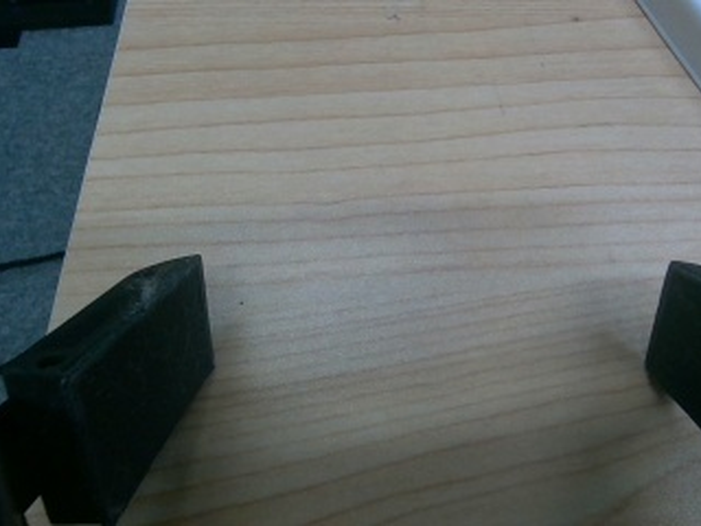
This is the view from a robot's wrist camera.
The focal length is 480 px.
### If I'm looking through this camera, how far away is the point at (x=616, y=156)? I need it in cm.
11.5 centimetres.

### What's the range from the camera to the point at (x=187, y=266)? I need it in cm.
8.1 centimetres.

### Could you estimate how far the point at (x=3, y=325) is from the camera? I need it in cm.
76.4 centimetres.

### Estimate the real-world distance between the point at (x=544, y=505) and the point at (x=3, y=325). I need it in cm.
88.8 centimetres.

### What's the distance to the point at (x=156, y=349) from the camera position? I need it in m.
0.072 metres.

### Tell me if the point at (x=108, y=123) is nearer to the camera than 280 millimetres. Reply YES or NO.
YES.

